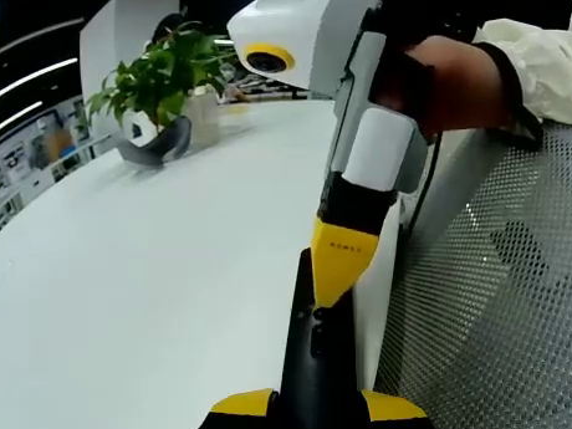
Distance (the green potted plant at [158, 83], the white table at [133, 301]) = 0.499 meters.
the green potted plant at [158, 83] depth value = 0.484 meters.
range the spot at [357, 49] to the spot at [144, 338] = 0.212 meters.
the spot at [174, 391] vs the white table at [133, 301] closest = The spot at [174, 391].
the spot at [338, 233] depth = 0.108 meters.
